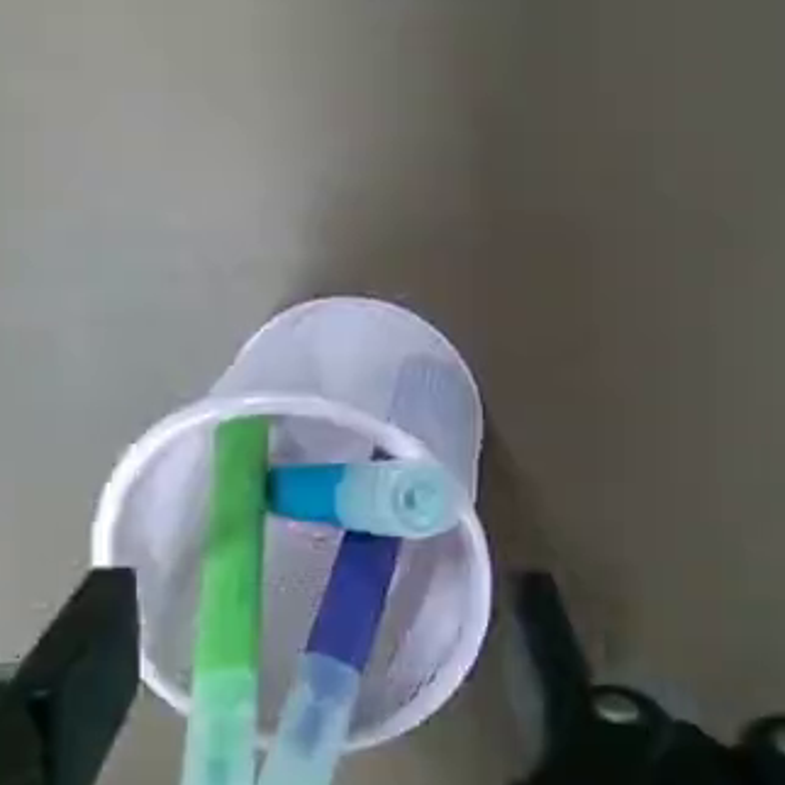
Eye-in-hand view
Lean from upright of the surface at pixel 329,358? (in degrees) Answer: 4
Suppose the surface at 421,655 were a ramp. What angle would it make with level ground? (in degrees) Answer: 76
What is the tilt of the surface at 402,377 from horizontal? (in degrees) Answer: 87
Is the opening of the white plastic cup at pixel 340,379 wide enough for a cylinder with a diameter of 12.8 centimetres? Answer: no
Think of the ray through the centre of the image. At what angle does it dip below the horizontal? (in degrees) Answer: 68
